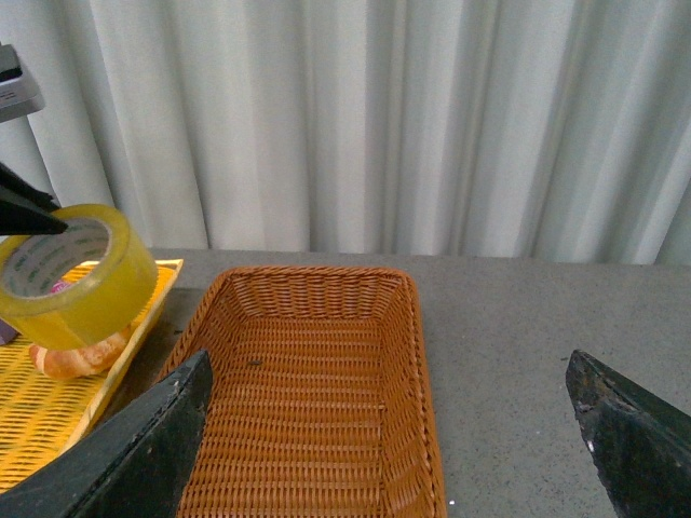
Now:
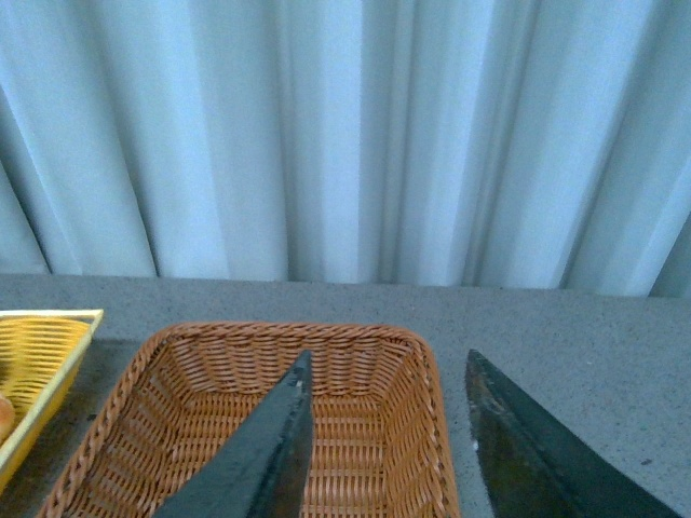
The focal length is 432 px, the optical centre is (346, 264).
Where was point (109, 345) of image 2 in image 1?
[181, 291]
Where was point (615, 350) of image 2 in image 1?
[557, 296]
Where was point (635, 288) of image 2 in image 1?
[579, 256]
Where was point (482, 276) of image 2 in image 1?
[462, 250]
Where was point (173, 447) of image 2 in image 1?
[236, 345]
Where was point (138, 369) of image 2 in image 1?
[214, 292]
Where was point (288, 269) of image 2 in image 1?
[310, 243]
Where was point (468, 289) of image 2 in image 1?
[449, 257]
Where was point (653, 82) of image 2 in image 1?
[581, 98]
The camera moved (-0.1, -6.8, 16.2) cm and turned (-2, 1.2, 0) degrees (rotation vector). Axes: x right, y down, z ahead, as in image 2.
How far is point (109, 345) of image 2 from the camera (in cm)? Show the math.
Match in image 1: (181, 291)
Lens distortion: small
Without the rotation = (181, 291) rotated by (2, -1.2, 0) degrees = (171, 276)
Disparity in y = 276 - 345 = -69 px
Pixels from centre = 276 - 264 = 12 px
Depth = (focal length * move down - pixels from centre * move ahead) / disparity = (432 * (-6.8) - 12 * 16.2) / (-69) = (-2937.6 - 194.4) / (-69) = -3132 / (-69) = 45.4 cm
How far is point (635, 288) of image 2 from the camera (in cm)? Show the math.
Match in image 1: (579, 256)
Lens distortion: small
Without the rotation = (579, 256) rotated by (2, -1.2, 0) degrees = (568, 241)
Disparity in x = 568 - 635 = -67 px
Pixels from centre = 568 - 346 = 222 px
Depth = (focal length * move right - pixels from centre * move ahead) / disparity = (432 * (-0.1) - 222 * 16.2) / (-67) = (-43.2 - 3596.4) / (-67) = -3639.6 / (-67) = 54.3 cm
